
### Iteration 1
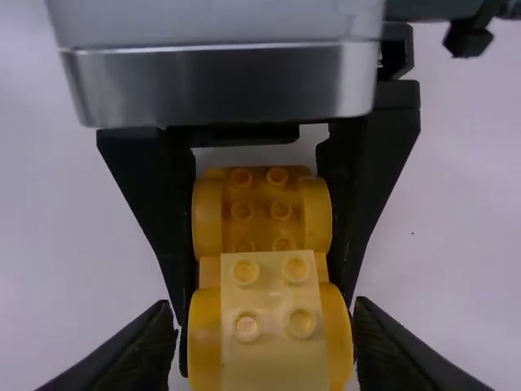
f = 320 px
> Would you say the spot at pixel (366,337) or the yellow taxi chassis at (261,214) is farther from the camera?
yellow taxi chassis at (261,214)
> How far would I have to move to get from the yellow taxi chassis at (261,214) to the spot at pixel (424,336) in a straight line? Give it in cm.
9.0
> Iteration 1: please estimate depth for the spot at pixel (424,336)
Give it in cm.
13.8
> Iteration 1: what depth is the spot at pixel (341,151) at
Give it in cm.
12.4

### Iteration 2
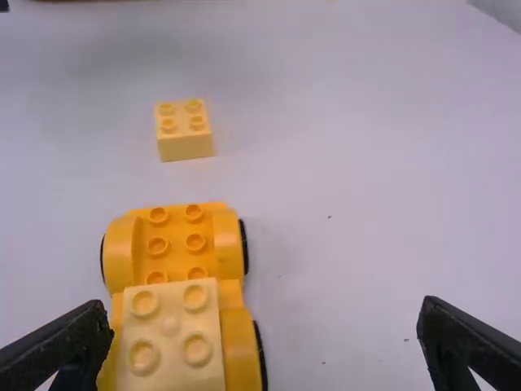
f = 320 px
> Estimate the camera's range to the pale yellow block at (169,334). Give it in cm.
10.4
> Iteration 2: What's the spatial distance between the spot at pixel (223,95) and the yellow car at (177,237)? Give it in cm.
14.4
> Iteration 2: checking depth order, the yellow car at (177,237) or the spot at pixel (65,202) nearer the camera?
yellow car at (177,237)

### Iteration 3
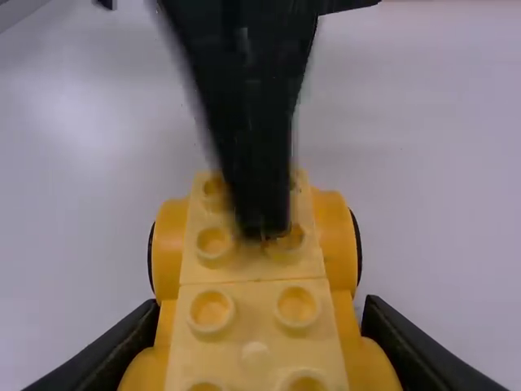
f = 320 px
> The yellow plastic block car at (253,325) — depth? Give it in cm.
6.3
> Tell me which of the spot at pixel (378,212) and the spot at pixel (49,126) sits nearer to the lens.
spot at pixel (378,212)
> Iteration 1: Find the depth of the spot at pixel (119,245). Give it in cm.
15.2
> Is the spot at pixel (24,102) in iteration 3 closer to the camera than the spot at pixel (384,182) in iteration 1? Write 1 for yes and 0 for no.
0
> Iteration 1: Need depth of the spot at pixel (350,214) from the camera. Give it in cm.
11.3
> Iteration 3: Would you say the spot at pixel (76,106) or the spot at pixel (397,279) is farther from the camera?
spot at pixel (76,106)
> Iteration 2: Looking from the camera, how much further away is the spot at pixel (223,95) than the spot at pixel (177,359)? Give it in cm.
14.9
